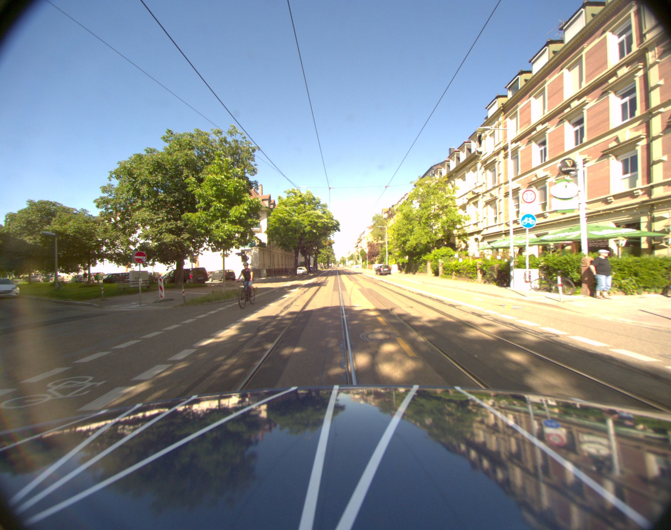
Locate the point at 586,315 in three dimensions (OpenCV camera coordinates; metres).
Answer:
(7.55, 1.45, 7.12)

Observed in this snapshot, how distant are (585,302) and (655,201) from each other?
777 cm

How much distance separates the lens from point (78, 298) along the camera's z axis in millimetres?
14077

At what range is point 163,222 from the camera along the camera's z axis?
16875 millimetres

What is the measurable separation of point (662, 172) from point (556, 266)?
291 inches

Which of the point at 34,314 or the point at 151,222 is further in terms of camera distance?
the point at 151,222

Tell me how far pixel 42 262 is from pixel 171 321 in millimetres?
29486

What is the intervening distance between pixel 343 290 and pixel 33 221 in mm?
32135

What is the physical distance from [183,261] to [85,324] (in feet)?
40.0

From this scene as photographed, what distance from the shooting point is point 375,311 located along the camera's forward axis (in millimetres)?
8310

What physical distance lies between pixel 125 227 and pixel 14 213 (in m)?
17.5

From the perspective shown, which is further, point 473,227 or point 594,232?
point 473,227

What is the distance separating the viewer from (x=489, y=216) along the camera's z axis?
24.0 meters

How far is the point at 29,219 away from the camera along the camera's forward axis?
23.5m

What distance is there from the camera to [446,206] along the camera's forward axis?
31.0m

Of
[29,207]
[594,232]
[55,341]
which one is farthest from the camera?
[29,207]

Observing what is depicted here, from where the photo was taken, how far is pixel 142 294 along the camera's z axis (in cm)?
1568

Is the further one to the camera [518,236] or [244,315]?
[518,236]

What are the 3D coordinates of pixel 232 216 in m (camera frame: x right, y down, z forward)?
(-5.39, -2.62, 12.21)

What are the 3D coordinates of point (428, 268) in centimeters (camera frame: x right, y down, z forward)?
(983, 6, 2537)

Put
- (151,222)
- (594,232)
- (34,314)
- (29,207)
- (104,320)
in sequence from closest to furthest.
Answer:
(104,320)
(34,314)
(594,232)
(151,222)
(29,207)

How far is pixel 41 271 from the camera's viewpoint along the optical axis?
27.2 metres

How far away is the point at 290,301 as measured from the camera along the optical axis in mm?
11330
